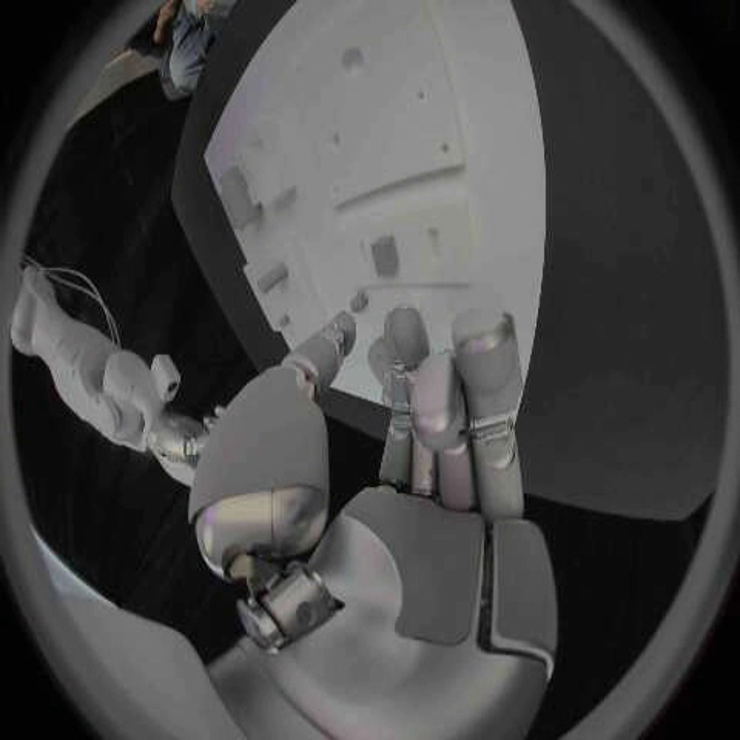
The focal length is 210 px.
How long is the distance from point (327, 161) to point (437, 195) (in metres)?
0.088

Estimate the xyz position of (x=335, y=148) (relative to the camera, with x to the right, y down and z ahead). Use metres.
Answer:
(-0.028, -0.134, 0.122)

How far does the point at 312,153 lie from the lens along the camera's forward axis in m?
0.137

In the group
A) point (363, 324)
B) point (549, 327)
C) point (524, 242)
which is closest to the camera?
point (524, 242)

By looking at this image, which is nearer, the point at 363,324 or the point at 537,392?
the point at 537,392

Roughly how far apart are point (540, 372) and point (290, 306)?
29.9 centimetres

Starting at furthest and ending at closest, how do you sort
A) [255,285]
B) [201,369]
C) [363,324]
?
[201,369] > [255,285] > [363,324]

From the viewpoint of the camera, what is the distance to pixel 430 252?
0.137 metres

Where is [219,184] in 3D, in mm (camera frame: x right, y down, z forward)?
(-224, -219, 209)

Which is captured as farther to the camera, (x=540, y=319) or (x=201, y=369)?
(x=201, y=369)

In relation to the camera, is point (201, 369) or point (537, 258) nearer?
point (537, 258)

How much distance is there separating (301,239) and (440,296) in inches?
6.10

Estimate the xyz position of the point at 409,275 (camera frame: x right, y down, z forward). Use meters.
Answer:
(0.029, -0.061, 0.159)

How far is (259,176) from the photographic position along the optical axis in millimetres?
158

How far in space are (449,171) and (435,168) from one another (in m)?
0.011

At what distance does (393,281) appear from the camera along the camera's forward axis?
0.170m

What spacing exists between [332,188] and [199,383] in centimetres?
142.6

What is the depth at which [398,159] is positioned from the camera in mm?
109

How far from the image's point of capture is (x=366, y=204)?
14.7 cm

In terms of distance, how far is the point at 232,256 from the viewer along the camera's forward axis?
12.53 inches

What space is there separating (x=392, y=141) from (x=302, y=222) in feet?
0.397

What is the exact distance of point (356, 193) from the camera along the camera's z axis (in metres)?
0.137

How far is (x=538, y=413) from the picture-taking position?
178 millimetres
